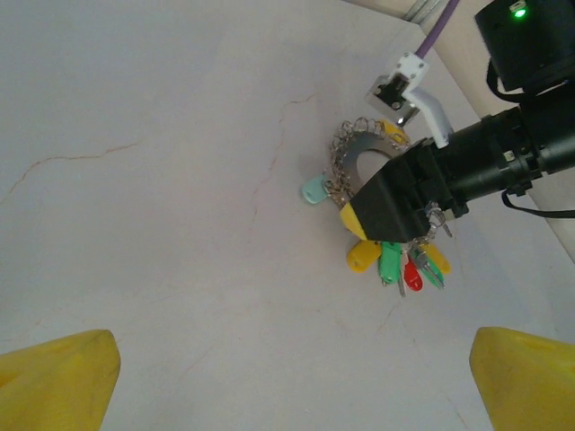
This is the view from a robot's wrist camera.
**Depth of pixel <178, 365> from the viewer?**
The camera is 218 millimetres from pixel <178, 365>.

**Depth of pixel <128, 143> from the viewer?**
The camera is 270 millimetres from pixel <128, 143>.

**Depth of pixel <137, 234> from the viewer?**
The camera is 242 millimetres from pixel <137, 234>.

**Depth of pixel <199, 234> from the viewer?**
The camera is 266 millimetres from pixel <199, 234>.

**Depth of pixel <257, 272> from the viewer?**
The camera is 276 millimetres from pixel <257, 272>.

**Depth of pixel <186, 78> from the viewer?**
The camera is 332 millimetres from pixel <186, 78>.

